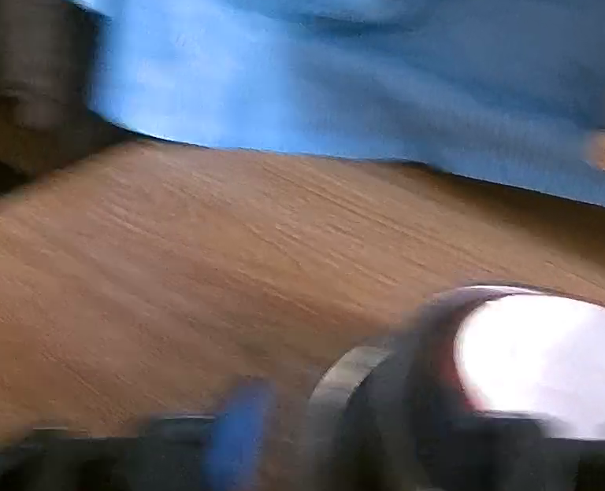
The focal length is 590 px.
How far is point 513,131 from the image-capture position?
1.225 ft

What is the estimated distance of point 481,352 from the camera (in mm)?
159

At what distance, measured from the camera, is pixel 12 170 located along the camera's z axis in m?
0.41

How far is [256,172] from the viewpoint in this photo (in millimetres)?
383

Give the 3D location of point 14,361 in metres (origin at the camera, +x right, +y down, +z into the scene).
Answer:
(-0.117, 0.047, 0.216)

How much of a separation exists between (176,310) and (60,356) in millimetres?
59

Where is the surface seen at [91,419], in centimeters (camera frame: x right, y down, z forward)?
(-7.9, 6.4, 20.3)

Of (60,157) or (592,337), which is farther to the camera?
(60,157)

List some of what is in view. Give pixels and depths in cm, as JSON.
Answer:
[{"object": "white bowl", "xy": [582, 376], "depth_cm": 16.4}, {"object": "wooden table", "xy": [150, 257], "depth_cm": 28.8}]

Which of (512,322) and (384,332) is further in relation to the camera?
(384,332)

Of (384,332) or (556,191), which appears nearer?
(384,332)

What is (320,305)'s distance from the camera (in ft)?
0.93

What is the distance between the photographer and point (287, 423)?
0.22 m

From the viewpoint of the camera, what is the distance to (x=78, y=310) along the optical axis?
0.25m

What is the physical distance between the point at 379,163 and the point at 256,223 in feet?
0.44

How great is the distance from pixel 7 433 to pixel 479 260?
27.2cm

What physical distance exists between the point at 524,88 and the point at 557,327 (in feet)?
0.93

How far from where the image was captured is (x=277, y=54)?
1.370 feet
